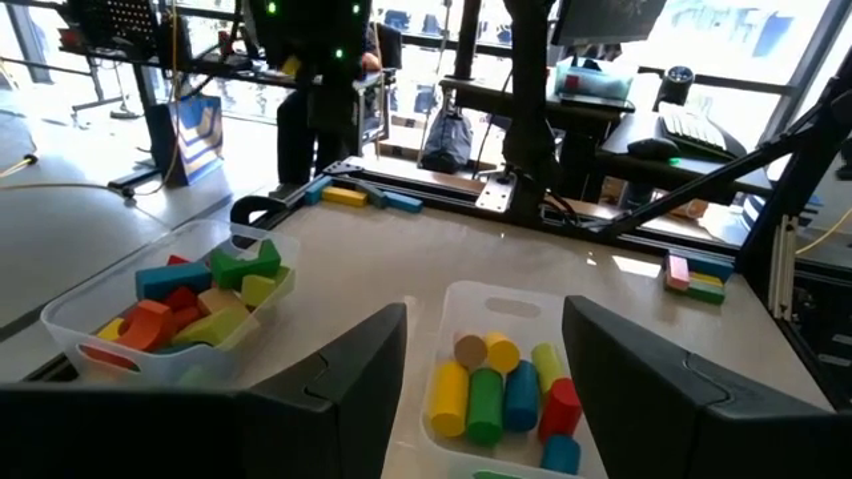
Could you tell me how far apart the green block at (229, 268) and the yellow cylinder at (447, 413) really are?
About 246 mm.

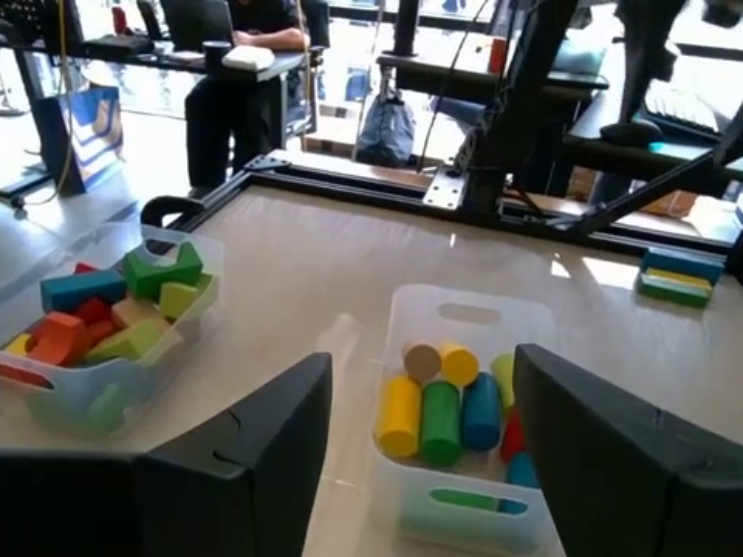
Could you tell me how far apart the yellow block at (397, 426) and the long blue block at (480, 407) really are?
About 69 mm.

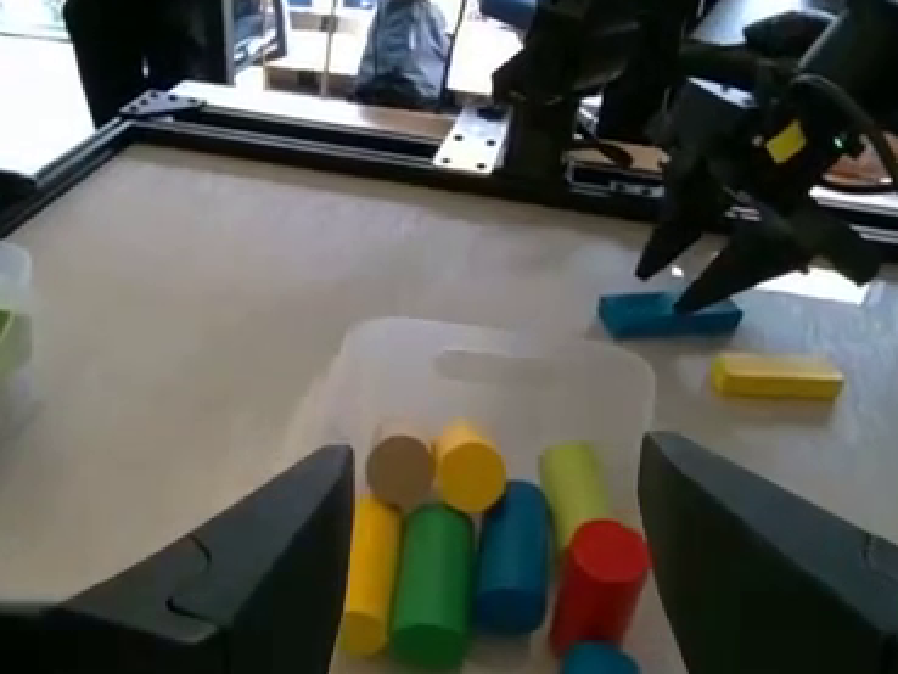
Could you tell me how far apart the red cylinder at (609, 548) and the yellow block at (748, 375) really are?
About 226 mm.

